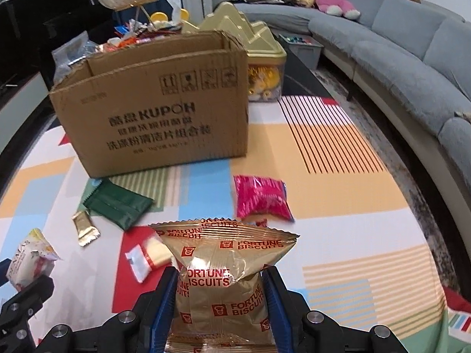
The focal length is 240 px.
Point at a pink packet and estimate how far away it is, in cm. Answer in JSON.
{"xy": [258, 194], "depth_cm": 24.2}
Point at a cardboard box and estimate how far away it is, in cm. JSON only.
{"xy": [167, 101], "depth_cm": 23.6}
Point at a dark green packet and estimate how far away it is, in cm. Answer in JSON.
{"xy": [120, 205], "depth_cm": 27.6}
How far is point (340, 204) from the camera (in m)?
0.269
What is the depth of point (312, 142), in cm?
34.1
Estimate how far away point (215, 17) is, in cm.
31.0
